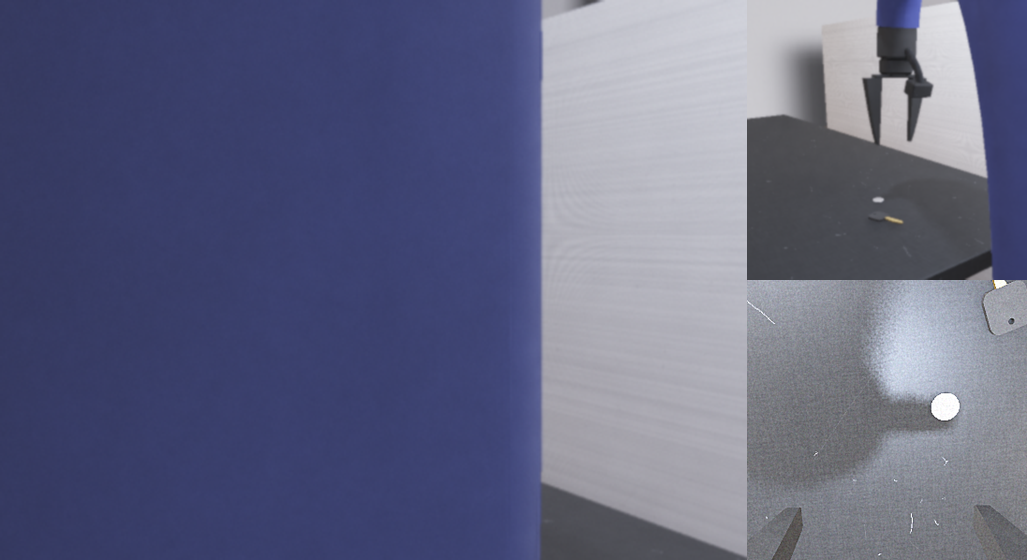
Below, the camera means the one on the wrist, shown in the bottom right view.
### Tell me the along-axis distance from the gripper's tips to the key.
9.7cm

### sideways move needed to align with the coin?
right 4.1cm

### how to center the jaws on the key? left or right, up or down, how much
right 7.3cm, up 9.0cm

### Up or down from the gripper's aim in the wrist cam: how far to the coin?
up 1.8cm

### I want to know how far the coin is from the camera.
19.6cm

